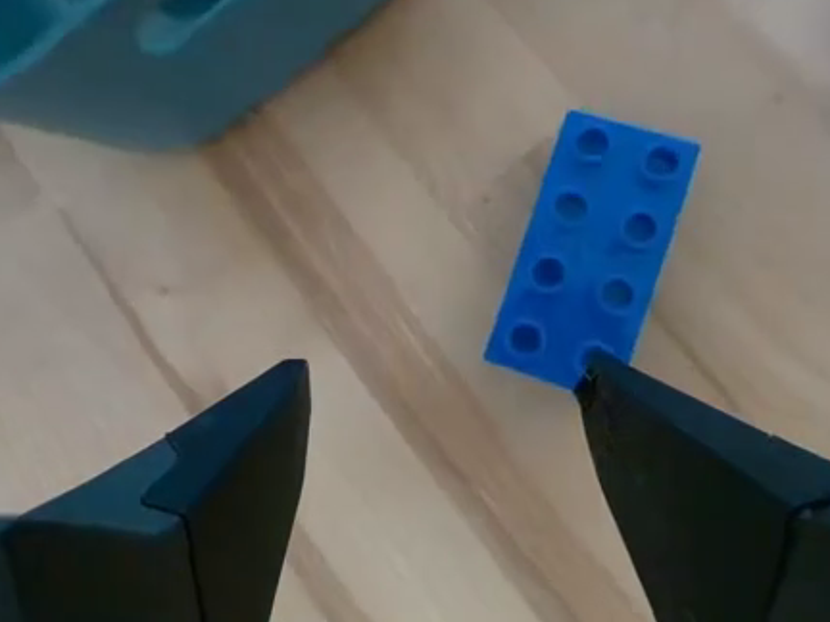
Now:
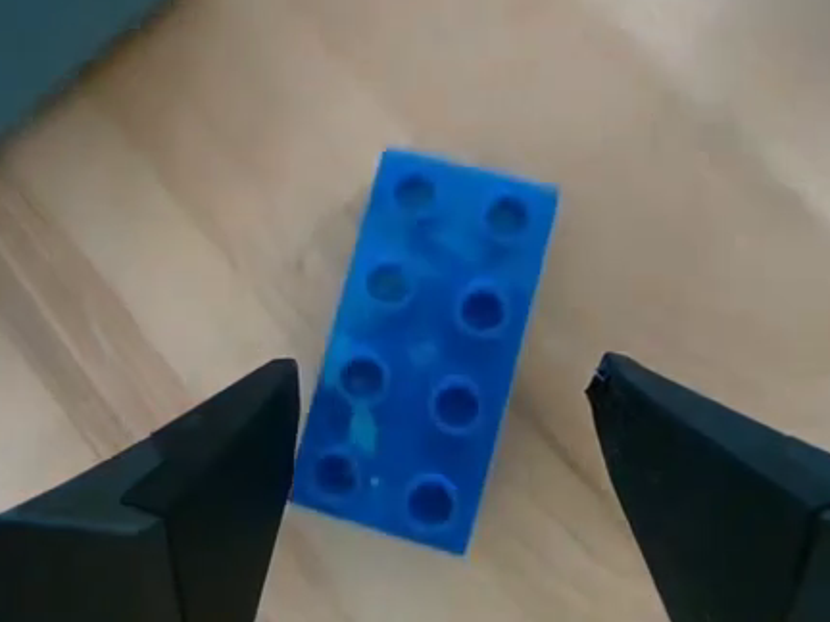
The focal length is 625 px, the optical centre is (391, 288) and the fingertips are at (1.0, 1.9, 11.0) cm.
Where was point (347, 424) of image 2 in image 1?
[536, 304]
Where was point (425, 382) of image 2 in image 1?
[594, 277]
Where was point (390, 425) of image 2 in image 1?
[568, 306]
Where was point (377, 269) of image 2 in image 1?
[563, 196]
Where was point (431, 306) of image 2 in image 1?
[602, 223]
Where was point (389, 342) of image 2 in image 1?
[569, 248]
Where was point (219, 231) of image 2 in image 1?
[427, 173]
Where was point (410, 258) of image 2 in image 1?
[587, 189]
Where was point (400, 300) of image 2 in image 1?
[579, 218]
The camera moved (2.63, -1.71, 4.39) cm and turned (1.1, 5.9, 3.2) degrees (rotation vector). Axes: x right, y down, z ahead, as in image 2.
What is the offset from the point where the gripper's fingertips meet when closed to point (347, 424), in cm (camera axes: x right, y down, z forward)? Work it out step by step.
Same point in image 1: (536, 304)
Lens distortion: small
Corrected for the turn = (536, 304) rotated by (-1.1, -5.9, -3.2) degrees = (471, 309)
Disparity in x = 471 - 347 = 124 px
Pixels from centre = 471 - 391 = 80 px
Depth = (focal length * move right - pixels from centre * move ahead) / disparity = (625 * 2.63 - 80 * 4.39) / 124 = (1643.75 - 351.2) / 124 = 1292.55 / 124 = 10.4 cm
Right of the camera = (x - centre x) * depth / focal length = (347 - 391) * 10.4 / 625 = -0.7 cm
Down from the camera = (y - centre y) * depth / focal length = (424 - 288) * 10.4 / 625 = 2.3 cm
Offset = (right, down, depth) - fingertips = (-0.7, 2.3, 10.4) - (1.0, 1.9, 11.0) = (-1.7, 0.4, -0.6) cm
Would closing now pinch that exact spot? yes
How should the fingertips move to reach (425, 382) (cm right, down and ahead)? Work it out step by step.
Same point in image 1: (594, 277)
Lens distortion: small
Corrected for the turn = (594, 277) rotated by (-1.1, -5.9, -3.2) degrees = (524, 280)
Disparity in y = 280 - 382 = -102 px
Pixels from centre = 280 - 288 = -8 px
Depth = (focal length * move down - pixels from centre * move ahead) / disparity = (625 * (-1.71) - (-8) * 4.39) / (-102) = (-1068.75 - (-35.12)) / (-102) = -1033.63 / (-102) = 10.1 cm
Right of the camera = (x - centre x) * depth / focal length = (425 - 391) * 10.1 / 625 = 0.5 cm
Down from the camera = (y - centre y) * depth / focal length = (382 - 288) * 10.1 / 625 = 1.5 cm
Offset = (right, down, depth) - fingertips = (0.5, 1.5, 10.1) - (1.0, 1.9, 11.0) = (-0.5, -0.4, -0.9) cm
Would closing now pinch that exact spot? yes
